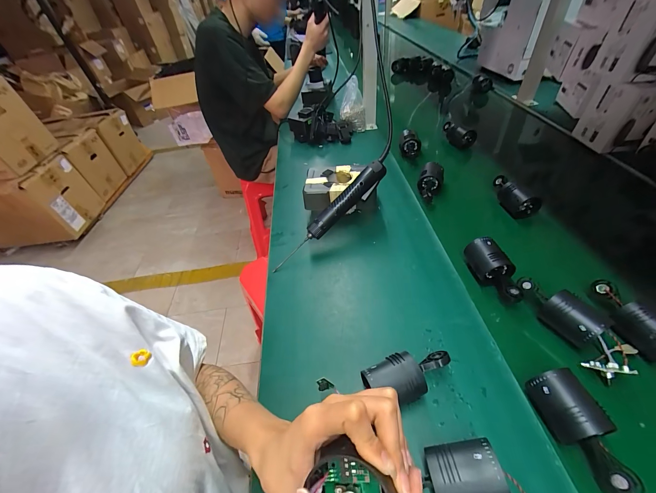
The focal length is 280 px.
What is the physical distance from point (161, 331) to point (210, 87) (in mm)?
1173

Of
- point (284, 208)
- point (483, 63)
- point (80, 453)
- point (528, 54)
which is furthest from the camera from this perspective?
point (483, 63)

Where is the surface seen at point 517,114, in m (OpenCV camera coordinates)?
(0.752, -0.521, 1.107)

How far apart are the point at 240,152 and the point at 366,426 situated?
4.137 feet

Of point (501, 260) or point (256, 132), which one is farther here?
point (256, 132)

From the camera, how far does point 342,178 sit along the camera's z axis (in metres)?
0.660

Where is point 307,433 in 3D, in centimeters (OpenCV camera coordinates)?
(-1.4, 12.4, 18.5)

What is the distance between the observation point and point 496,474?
0.258m

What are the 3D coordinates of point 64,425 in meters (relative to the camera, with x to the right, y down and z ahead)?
(-0.165, 0.112, 0.175)

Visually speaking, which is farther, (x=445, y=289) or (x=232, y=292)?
(x=232, y=292)

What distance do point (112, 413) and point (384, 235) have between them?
49.5 cm

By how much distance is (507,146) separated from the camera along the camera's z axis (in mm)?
1216

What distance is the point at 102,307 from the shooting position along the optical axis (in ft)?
0.736

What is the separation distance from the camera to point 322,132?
3.018 feet

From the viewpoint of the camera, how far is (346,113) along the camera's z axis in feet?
3.118

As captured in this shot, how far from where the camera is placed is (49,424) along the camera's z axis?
170 millimetres

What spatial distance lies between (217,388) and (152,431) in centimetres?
12.8

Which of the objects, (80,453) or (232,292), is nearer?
(80,453)

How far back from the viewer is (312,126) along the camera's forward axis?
923 millimetres

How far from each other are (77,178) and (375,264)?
104.76 inches

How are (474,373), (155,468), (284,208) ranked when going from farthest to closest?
(284,208), (474,373), (155,468)

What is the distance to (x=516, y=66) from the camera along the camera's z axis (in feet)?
3.901

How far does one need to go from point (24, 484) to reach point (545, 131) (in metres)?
1.502
